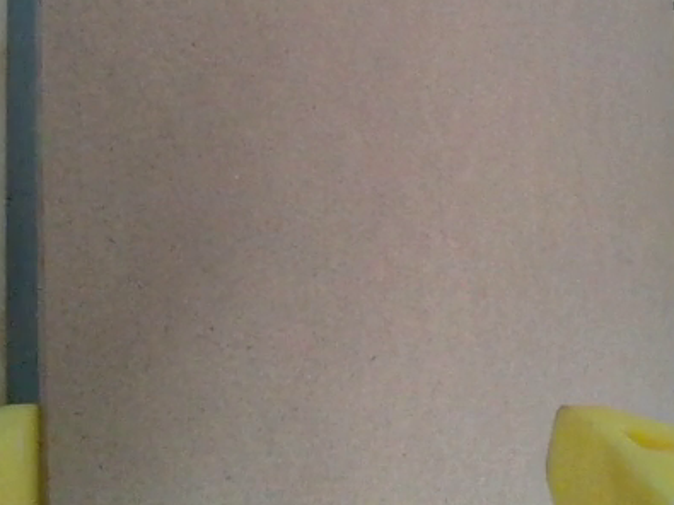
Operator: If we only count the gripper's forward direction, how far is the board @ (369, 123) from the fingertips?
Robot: roughly 0.083 meters
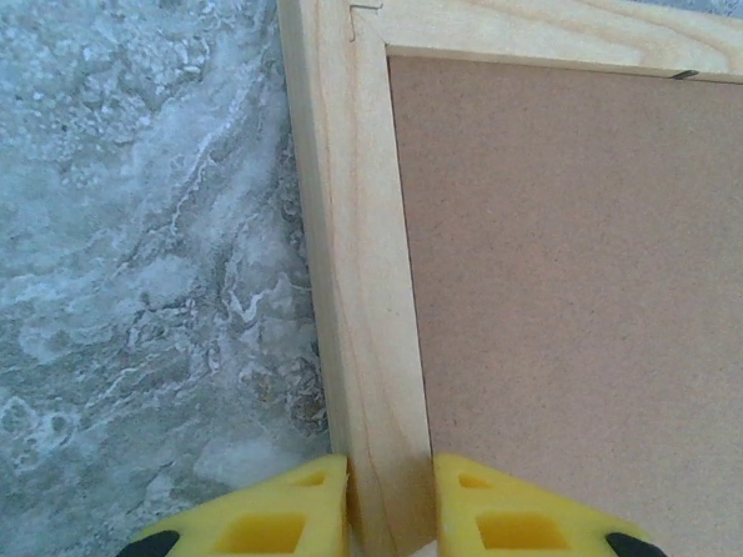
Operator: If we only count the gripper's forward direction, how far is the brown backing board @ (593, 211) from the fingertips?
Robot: roughly 0.049 meters
